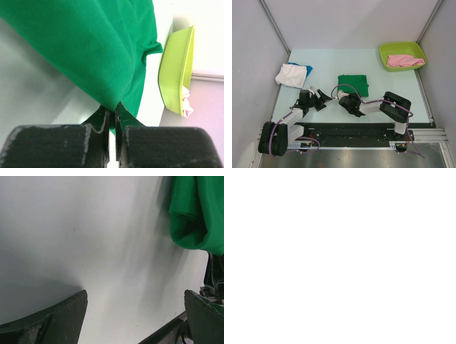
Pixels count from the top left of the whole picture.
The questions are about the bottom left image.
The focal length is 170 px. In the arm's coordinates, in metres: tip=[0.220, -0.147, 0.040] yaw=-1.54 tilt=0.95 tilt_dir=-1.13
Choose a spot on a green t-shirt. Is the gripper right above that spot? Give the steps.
Green t-shirt: pixel (204, 207)
Where the gripper would land: (105, 280)
Gap right in the picture ≈ 0.112 m
Gap up in the picture ≈ 0.058 m
Picture right, in the arm's axes = (cos(yaw), sin(yaw)) = (cos(-1.54), sin(-1.54)) = (0.031, -1.000)
Picture up, in the arm's axes = (-sin(yaw), cos(yaw)) = (1.000, 0.031)
Move = gap right · picture right + gap up · picture up = 0.112 · (0.031, -1.000) + 0.058 · (1.000, 0.031) = (0.061, -0.110) m
New position = tip + move = (0.220, -0.147) + (0.061, -0.110) = (0.281, -0.257) m
Length of the move = √(0.061² + (-0.110)²) = 0.126 m
Lined up (within 0.02 m)? 0.126 ≥ 0.02, so no
